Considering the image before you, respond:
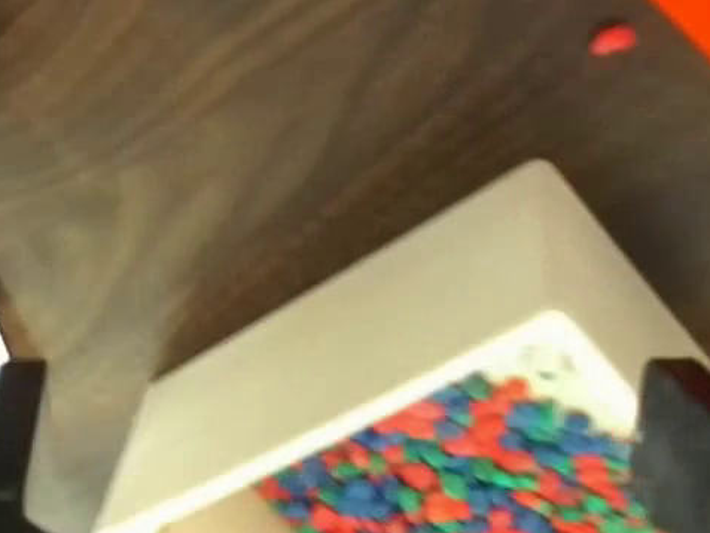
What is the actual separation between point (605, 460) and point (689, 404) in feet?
0.486

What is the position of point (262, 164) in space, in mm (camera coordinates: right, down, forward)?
(-23, -26, 274)

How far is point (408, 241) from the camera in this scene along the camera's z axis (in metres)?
0.267

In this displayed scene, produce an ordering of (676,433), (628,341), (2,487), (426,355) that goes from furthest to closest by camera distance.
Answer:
(628,341)
(426,355)
(676,433)
(2,487)

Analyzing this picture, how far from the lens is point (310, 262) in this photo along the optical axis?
28.6 centimetres

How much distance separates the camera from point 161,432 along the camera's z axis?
27.6 centimetres

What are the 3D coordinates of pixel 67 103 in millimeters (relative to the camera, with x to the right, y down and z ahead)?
(-70, -40, 261)

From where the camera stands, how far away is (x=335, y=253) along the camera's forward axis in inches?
11.19

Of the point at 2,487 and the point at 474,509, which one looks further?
the point at 474,509

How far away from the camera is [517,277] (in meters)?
0.224

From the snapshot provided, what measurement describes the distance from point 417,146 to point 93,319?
10.2cm

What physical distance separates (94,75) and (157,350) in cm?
8.4

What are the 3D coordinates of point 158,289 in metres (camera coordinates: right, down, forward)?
(-0.053, 0.006, 0.294)

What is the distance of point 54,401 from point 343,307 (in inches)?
4.10

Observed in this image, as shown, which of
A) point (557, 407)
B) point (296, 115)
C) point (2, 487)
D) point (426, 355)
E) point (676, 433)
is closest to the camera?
point (2, 487)

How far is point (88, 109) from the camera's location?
26.1cm

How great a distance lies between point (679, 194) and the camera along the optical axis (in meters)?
0.283

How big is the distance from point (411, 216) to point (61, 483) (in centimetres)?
14.2

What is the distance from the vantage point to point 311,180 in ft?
0.907

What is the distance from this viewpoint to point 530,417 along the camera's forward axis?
0.969 ft

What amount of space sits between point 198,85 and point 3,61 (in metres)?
0.048

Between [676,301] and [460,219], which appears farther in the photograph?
[676,301]

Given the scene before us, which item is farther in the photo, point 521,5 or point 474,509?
point 474,509
